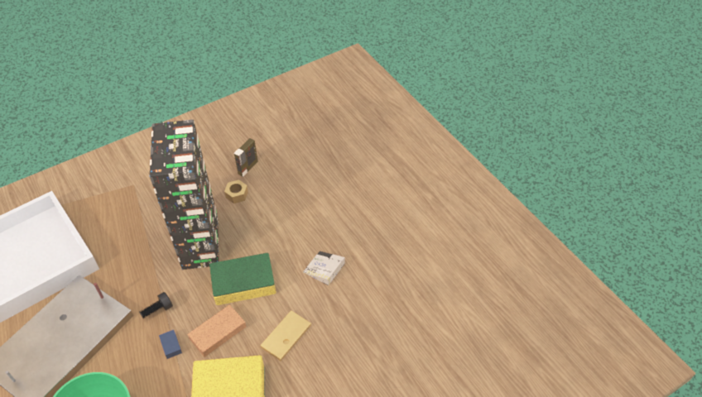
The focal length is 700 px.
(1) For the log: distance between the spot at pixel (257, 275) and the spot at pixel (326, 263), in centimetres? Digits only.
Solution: 12.6
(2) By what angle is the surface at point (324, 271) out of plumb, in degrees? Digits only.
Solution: 70
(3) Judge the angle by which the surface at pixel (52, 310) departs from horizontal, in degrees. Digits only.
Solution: 0
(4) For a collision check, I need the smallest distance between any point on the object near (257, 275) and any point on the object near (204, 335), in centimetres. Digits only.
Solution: 1.3
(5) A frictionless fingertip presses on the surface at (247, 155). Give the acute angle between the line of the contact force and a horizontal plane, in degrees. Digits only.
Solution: 0
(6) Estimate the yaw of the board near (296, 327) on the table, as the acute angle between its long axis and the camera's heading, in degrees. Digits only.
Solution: 36
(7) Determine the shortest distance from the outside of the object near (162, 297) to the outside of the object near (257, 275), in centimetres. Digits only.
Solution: 7.0
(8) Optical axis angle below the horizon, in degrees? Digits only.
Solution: 50
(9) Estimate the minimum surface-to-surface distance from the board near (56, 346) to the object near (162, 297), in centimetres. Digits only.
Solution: 1.3
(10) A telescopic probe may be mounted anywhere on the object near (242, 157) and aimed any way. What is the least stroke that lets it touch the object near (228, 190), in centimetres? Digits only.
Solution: 2.5
